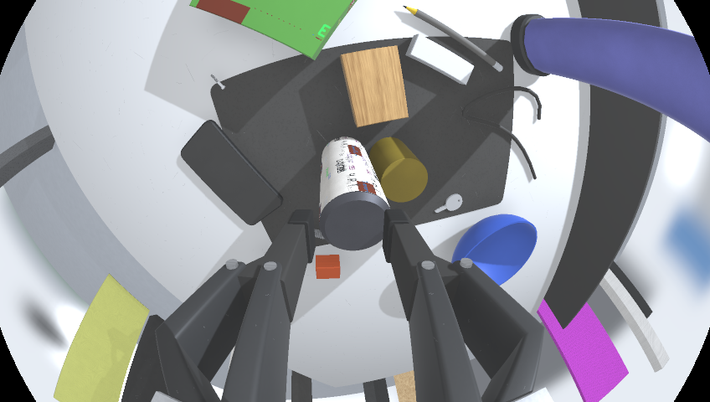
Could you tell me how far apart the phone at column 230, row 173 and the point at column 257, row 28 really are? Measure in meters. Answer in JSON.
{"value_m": 0.17}
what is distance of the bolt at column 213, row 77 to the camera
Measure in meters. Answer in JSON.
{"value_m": 0.20}
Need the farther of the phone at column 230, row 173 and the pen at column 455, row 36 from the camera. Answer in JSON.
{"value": "phone"}
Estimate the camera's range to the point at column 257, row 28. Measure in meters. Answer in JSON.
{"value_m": 0.15}
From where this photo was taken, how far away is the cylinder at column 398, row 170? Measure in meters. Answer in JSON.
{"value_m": 0.22}
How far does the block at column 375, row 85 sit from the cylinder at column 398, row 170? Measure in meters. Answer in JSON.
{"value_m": 0.09}
